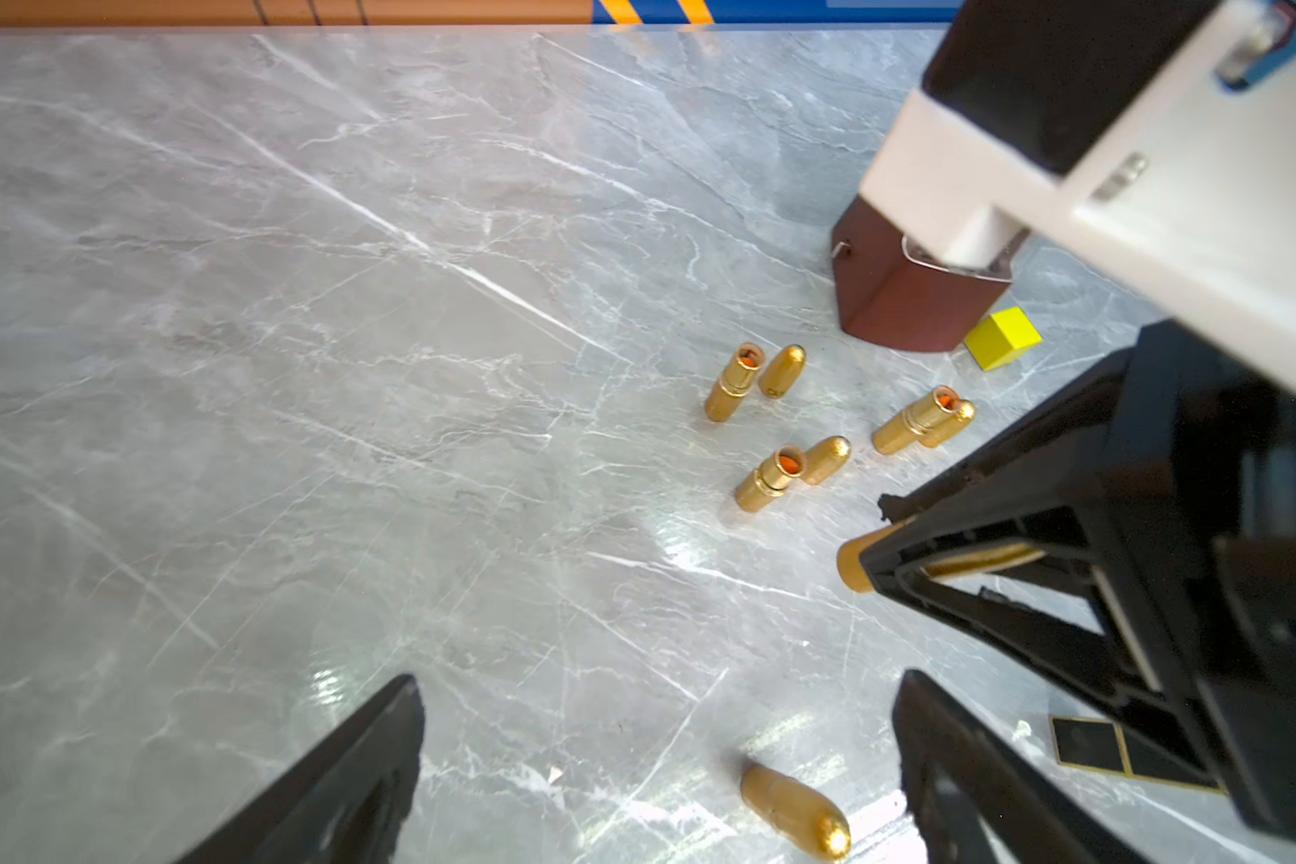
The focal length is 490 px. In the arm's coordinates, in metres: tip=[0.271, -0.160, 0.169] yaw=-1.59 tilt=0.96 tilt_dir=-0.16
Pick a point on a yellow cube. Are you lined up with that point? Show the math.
Yellow cube: at (1003, 337)
Spot straight below the gripper: (596, 691)
Error right in the picture ≈ 0.271 m
Error up in the picture ≈ 0.208 m
Picture right, in the arm's axes = (cos(yaw), sin(yaw)) = (cos(-1.59), sin(-1.59)) = (-0.019, -1.000)
Picture up, in the arm's axes = (-sin(yaw), cos(yaw)) = (1.000, -0.019)
Move = error right × picture right + error up × picture up = 0.271 × (-0.019, -1.000) + 0.208 × (1.000, -0.019) = (0.203, -0.275) m
Goal = tip + move = (0.271, -0.160) + (0.203, -0.275) = (0.474, -0.435) m
Distance to move = √(0.203² + (-0.275)²) = 0.342 m
Lined up (within 0.02 m)? 0.342 ≥ 0.02, so no
